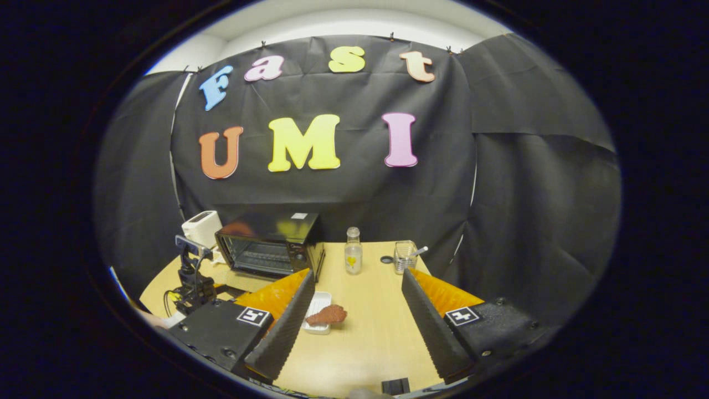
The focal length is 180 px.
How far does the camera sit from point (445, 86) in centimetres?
65.2

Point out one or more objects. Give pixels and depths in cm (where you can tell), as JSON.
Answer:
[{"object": "oven", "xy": [271, 244]}, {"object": "meat", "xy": [328, 315], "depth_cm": 32.8}]

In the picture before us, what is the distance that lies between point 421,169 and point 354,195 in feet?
1.176

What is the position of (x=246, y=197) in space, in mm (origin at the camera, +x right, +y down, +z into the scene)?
(-572, -41, 814)

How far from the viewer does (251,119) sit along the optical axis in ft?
2.278

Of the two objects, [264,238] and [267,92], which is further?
[267,92]

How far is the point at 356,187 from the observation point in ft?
2.730

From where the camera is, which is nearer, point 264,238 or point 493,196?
point 264,238

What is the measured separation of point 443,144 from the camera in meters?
0.760

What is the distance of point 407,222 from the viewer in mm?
886

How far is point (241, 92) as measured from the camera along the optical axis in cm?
63.0

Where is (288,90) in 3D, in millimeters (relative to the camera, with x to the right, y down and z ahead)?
(-332, -653, 677)

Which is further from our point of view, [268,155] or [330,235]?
[330,235]

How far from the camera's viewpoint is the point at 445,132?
0.741 metres

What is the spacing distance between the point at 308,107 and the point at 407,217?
2.612 feet

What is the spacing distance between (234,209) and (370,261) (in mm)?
784

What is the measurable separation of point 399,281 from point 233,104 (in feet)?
4.045

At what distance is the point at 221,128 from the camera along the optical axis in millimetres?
686
